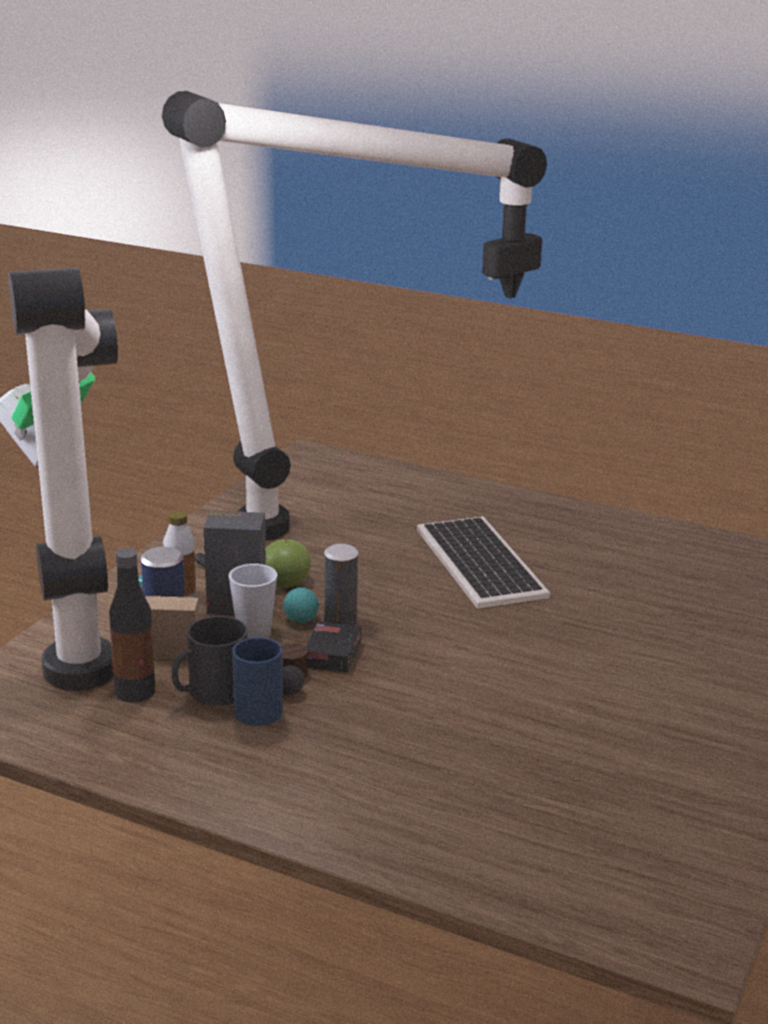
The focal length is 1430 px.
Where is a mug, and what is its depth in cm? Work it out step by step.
Pixel: (257, 681)
Endpoints: (256, 637), (259, 725)
Span in pixels = √((259 - 256)² + (725 - 637)²) = 88 px
Actual span ≈ 12.6 cm
Depth = focal length × actual span / span in pixels = 1430 × 12.6 / 88 = 204.8 cm
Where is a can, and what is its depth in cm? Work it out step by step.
Pixel: (341, 584)
Endpoints: (341, 544), (341, 623)
Span in pixels = 623 - 544 = 79 px
Actual span ≈ 12.8 cm
Depth = focal length × actual span / span in pixels = 1430 × 12.8 / 79 = 231.7 cm
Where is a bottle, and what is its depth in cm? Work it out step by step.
Pixel: (131, 633)
Endpoints: (110, 626), (151, 624)
Span in pixels = √((151 - 110)² + (626 - 624)²) = 41 px
Actual span ≈ 5.8 cm
Depth = focal length × actual span / span in pixels = 1430 × 5.8 / 41 = 202.3 cm
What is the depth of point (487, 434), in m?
5.34
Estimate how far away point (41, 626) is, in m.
2.28
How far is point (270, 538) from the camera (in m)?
2.57
